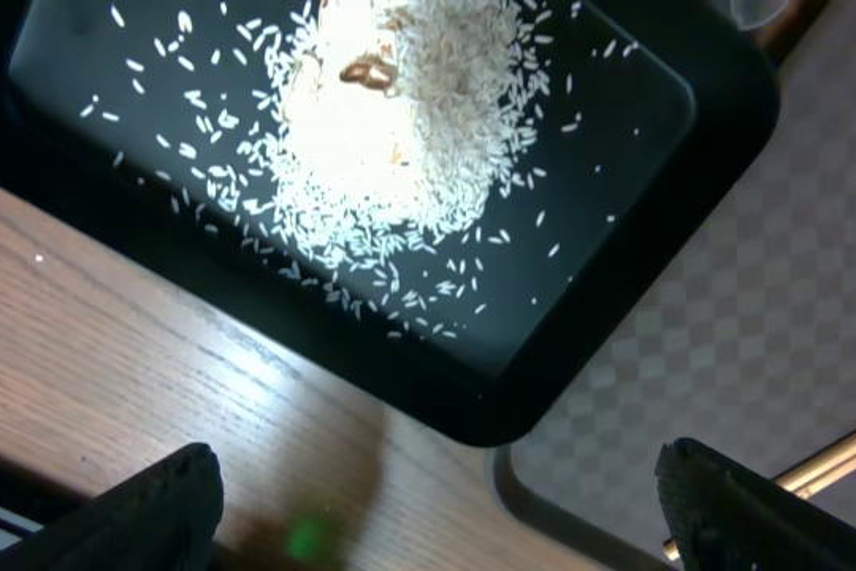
Input: Can you confirm the black tray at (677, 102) lies to the right of the end effector?
Output: Yes.
Input: What is the depth value of the black tray?
Output: I'd say 8.5 in.
